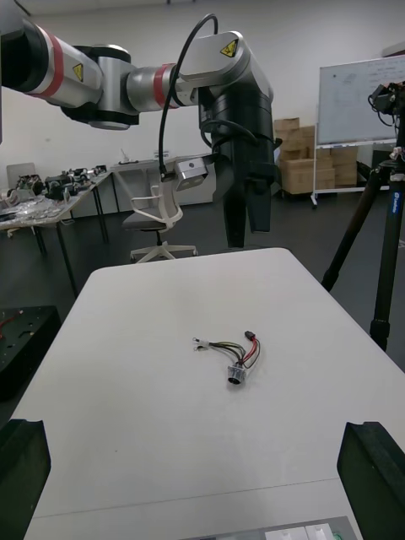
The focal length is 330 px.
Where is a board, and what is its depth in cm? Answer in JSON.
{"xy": [345, 107], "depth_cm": 378.3}
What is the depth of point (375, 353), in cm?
64.4
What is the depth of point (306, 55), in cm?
412.0
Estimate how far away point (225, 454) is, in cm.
48.3
